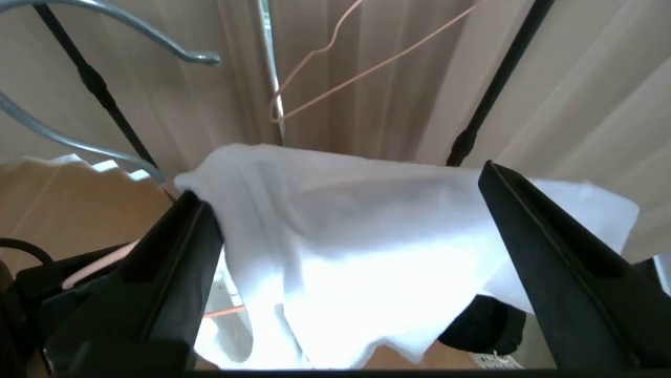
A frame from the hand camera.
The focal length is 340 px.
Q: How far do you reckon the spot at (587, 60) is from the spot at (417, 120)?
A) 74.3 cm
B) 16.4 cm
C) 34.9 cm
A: C) 34.9 cm
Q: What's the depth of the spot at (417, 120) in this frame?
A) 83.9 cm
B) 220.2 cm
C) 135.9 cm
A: A) 83.9 cm
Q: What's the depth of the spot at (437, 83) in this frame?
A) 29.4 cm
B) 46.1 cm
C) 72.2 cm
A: C) 72.2 cm
